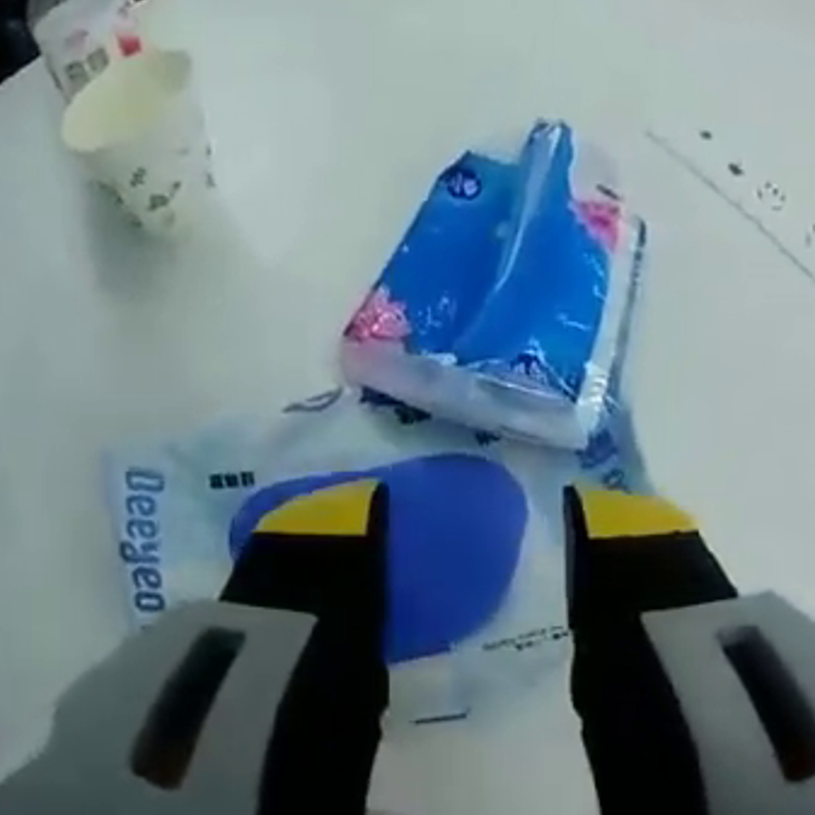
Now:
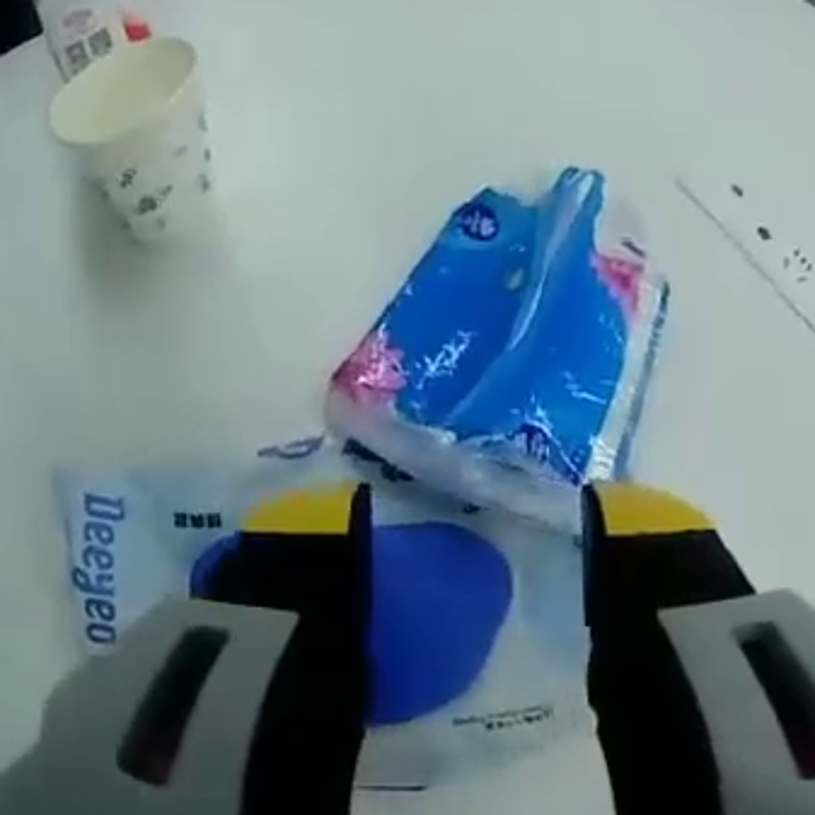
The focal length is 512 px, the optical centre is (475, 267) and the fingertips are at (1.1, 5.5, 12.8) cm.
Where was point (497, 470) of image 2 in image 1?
[500, 392]
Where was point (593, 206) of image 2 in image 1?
[565, 156]
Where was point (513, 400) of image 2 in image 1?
[509, 333]
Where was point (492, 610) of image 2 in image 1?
[510, 532]
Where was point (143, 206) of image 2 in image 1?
[154, 203]
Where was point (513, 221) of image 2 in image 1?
[494, 179]
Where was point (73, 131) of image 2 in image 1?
[85, 141]
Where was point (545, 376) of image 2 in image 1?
[536, 310]
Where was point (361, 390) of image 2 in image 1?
[370, 340]
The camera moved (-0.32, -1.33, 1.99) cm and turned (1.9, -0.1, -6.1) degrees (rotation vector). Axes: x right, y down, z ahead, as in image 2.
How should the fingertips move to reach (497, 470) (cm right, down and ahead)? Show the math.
Same point in image 1: (500, 392)
Lens distortion: too large to triangulate
Estimated depth ≈ 14.4 cm
Right of the camera ≈ 0.6 cm
Down from the camera ≈ 6.1 cm
From the fingertips = (right, down, depth) - fingertips = (0.6, 6.1, 14.4) - (1.1, 5.5, 12.8) = (-0.5, 0.6, 1.6) cm
Between the fingers? no
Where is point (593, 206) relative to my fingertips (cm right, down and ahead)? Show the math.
Same point in image 1: (565, 156)
Lens distortion: too large to triangulate
Estimated depth ≈ 20.5 cm
Right of the camera = (x - centre x) · depth / focal length = (593 - 475) · 20.5 / 512 = 4.7 cm
Down from the camera = (y - centre y) · depth / focal length = (206 - 267) · 20.5 / 512 = -2.4 cm
From the fingertips = (right, down, depth) - fingertips = (4.7, -2.4, 20.5) - (1.1, 5.5, 12.8) = (3.6, -7.9, 7.7) cm
Between the fingers? no
